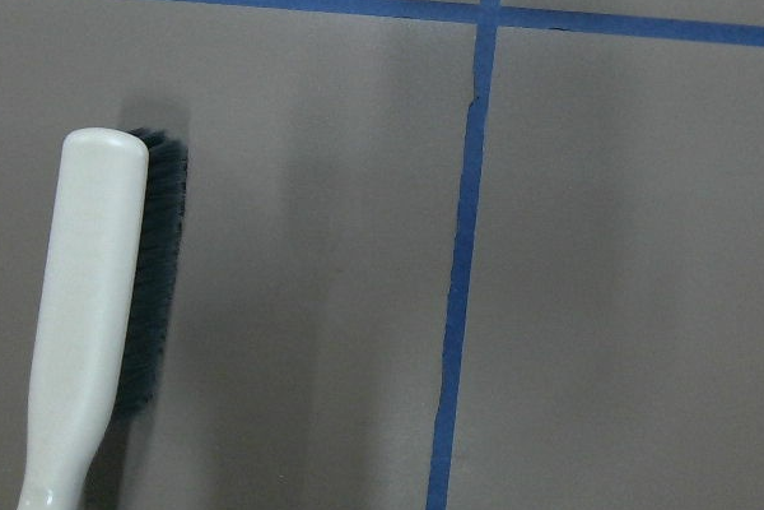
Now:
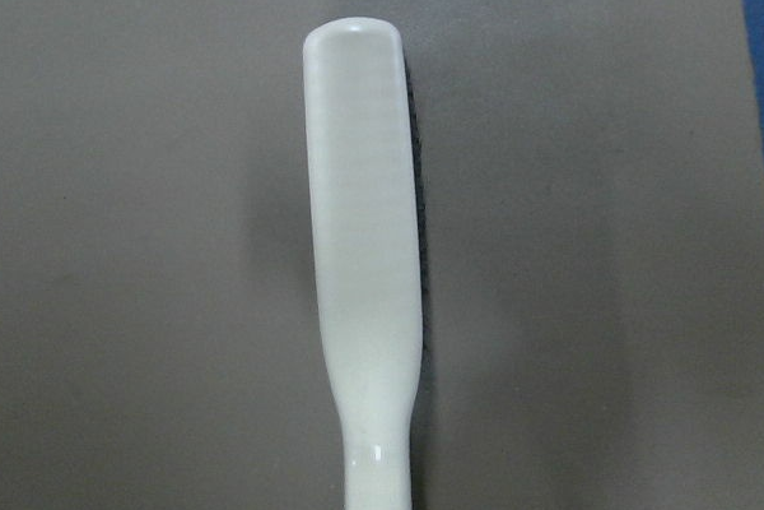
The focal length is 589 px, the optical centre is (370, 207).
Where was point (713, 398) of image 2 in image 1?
[370, 482]
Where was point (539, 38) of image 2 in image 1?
[302, 163]
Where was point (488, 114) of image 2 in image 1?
[248, 215]
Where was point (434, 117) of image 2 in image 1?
[205, 207]
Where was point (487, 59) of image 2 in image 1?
[257, 169]
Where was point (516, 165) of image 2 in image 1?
[261, 262]
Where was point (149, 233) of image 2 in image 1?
out of view
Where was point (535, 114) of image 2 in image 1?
[285, 224]
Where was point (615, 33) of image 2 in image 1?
[361, 174]
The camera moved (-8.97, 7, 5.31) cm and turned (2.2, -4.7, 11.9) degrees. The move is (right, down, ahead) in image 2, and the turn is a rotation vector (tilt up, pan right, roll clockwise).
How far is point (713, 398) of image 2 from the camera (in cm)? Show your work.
Match in image 1: (370, 482)
Lens distortion: small
Without the rotation = (370, 482) rotated by (-2.2, 4.7, -11.9) degrees = (479, 501)
Disparity in x = 479 - 713 = -234 px
Pixels from centre = 479 - 370 = 109 px
Depth = (focal length × move right - pixels from centre × move ahead) / disparity = (589 × (-8.97) - 109 × 5.31) / (-234) = (-5283.33 - 578.79) / (-234) = -5862.12 / (-234) = 25.1 cm
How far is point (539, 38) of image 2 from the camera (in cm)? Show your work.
Match in image 1: (302, 163)
Lens distortion: small
Without the rotation = (302, 163) rotated by (-2.2, 4.7, -11.9) degrees = (345, 196)
Disparity in x = 345 - 539 = -194 px
Pixels from centre = 345 - 370 = -25 px
Depth = (focal length × move right - pixels from centre × move ahead) / disparity = (589 × (-8.97) - (-25) × 5.31) / (-194) = (-5283.33 - (-132.75)) / (-194) = -5150.58 / (-194) = 26.5 cm
